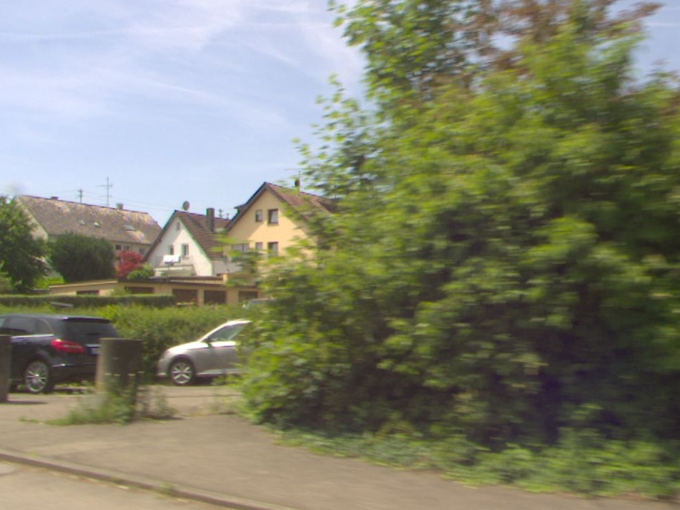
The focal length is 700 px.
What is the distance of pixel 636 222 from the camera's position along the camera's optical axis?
5902 millimetres

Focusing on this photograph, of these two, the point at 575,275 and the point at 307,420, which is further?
the point at 307,420

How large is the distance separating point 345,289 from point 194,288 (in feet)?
158

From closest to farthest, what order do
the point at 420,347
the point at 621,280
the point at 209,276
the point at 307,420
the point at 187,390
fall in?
1. the point at 621,280
2. the point at 420,347
3. the point at 307,420
4. the point at 187,390
5. the point at 209,276

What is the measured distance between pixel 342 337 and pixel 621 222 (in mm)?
3223

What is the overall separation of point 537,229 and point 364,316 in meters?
2.00

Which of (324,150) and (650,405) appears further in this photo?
(324,150)

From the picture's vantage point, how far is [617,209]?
546cm

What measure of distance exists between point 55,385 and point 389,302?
32.4 feet

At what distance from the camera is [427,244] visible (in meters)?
6.02

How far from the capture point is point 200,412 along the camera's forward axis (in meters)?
10.5

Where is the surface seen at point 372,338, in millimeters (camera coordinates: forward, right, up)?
(7033, 340, -804)

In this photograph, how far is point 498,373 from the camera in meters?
5.47

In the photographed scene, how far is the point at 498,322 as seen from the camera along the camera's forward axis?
5777mm

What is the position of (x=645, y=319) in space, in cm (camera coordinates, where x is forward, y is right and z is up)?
(520, 239, -48)

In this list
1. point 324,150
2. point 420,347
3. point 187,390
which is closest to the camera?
point 420,347

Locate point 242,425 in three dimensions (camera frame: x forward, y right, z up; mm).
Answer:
(8731, -1154, -2005)

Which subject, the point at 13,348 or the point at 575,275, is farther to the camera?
the point at 13,348

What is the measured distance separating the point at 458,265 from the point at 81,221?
261 ft

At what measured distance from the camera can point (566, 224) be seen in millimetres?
4823

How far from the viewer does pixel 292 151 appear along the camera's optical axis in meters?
9.44

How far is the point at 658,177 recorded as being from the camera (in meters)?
5.64

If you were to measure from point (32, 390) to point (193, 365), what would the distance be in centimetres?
336
